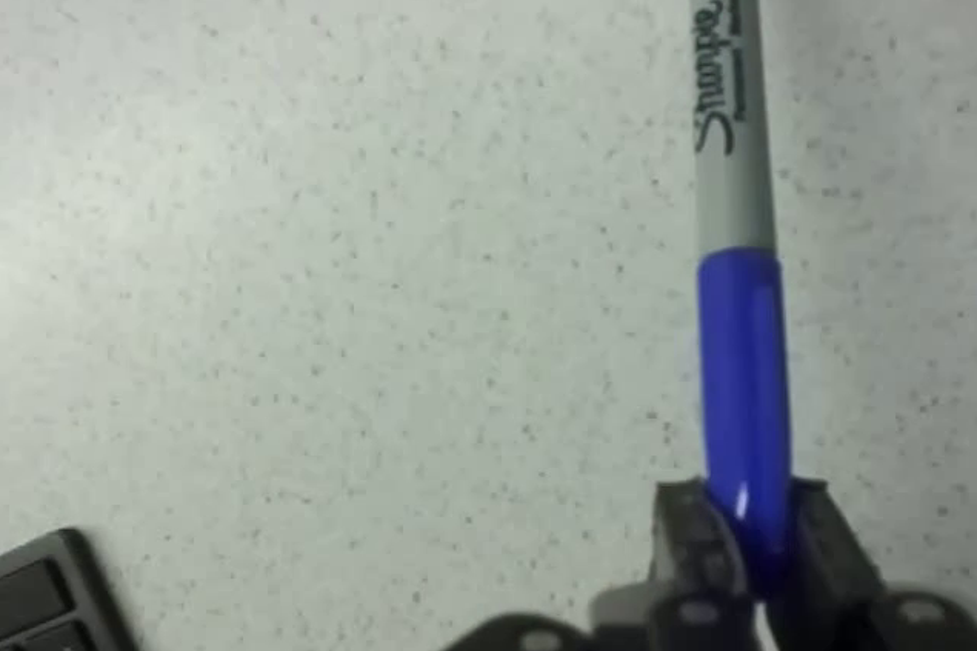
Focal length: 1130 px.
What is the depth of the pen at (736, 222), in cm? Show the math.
True span ≈ 1.1 cm
Endpoints: (697, 225), (772, 221)
Span in pixels = √((772 - 697)² + (225 - 221)²) = 75 px
Depth = focal length × true span / span in pixels = 1130 × 1.1 / 75 = 16.6 cm
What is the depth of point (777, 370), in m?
0.17
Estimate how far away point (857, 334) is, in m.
0.22
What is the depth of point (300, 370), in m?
0.27
